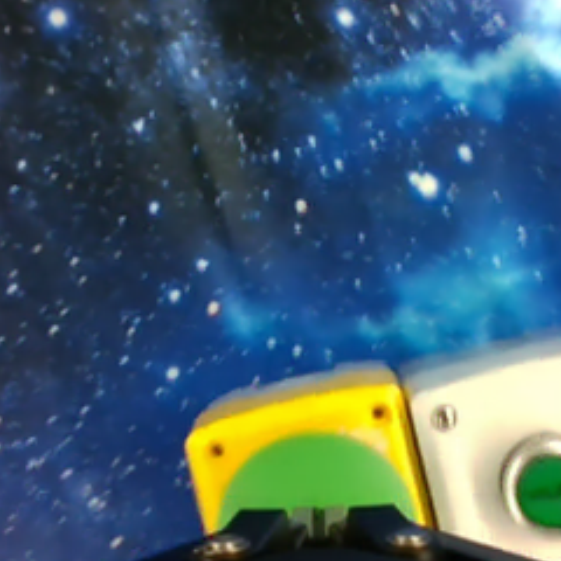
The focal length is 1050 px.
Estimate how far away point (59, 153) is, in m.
0.389
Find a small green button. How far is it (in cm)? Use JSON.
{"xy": [557, 485], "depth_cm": 31.3}
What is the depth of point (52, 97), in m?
0.387
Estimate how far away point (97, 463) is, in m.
0.395
